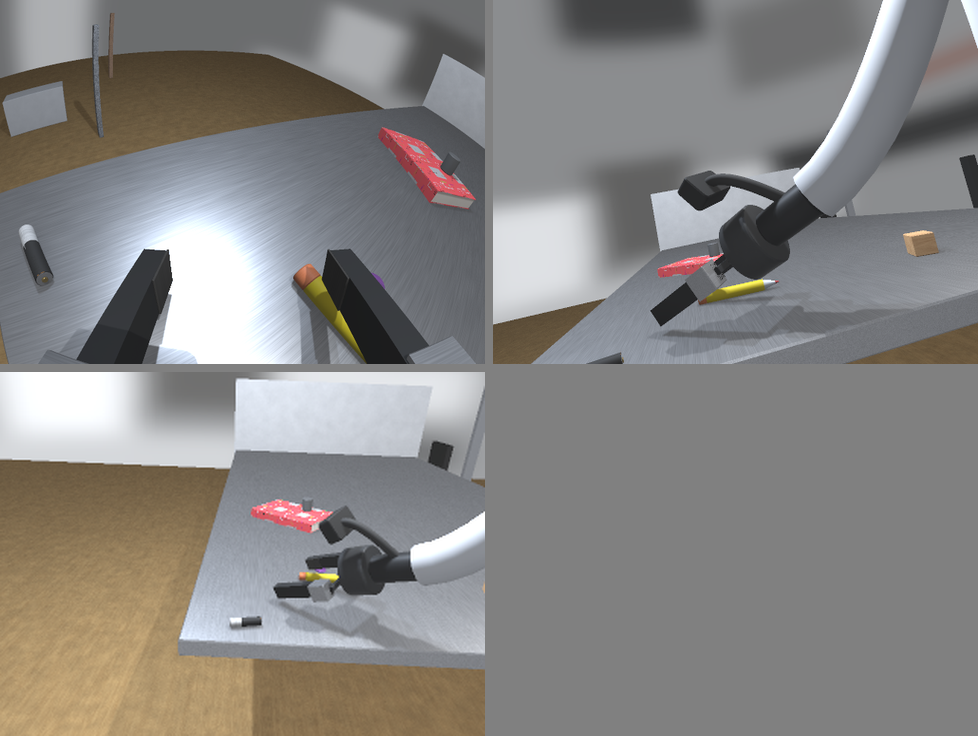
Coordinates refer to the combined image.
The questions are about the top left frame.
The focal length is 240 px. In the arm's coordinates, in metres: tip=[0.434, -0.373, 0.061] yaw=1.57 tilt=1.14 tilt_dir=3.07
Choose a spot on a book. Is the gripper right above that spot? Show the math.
Book: pixel (426, 170)
Going straight down, the gripper lands at: (240, 288)
Gap right in the image ≈ 0.314 m
Gap up in the image ≈ 0.185 m
Image right, in the arm's axes = (cos(yaw), sin(yaw)) = (cos(1.57), sin(1.57)) = (0.001, 1.000)
Image up, in the arm's axes = (-sin(yaw), cos(yaw)) = (-1.000, 0.001)
Move = gap right * image right + gap up * image up = 0.314 * (0.001, 1.000) + 0.185 * (-1.000, 0.001) = (-0.185, 0.314) m
Target = tip + move = (0.434, -0.373) + (-0.185, 0.314) = (0.249, -0.059) m
Distance to move = sqrt((-0.185)^2 + 0.314^2) = 0.364 m
Lined up (within 0.02 m)? 0.364 >= 0.02, so no
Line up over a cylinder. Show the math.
Cylinder: pixel (450, 164)
Going straight down, the gripper lands at: (240, 288)
Gap right in the image ≈ 0.384 m
Gap up in the image ≈ 0.196 m
Image right, in the arm's axes = (cos(yaw), sin(yaw)) = (cos(1.57), sin(1.57)) = (0.001, 1.000)
Image up, in the arm's axes = (-sin(yaw), cos(yaw)) = (-1.000, 0.001)
Move = gap right * image right + gap up * image up = 0.384 * (0.001, 1.000) + 0.196 * (-1.000, 0.001) = (-0.196, 0.384) m
Target = tip + move = (0.434, -0.373) + (-0.196, 0.384) = (0.238, 0.011) m
Distance to move = sqrt((-0.196)^2 + 0.384^2) = 0.431 m
Lined up before the move (within 0.02 m)? 0.431 >= 0.02, so no
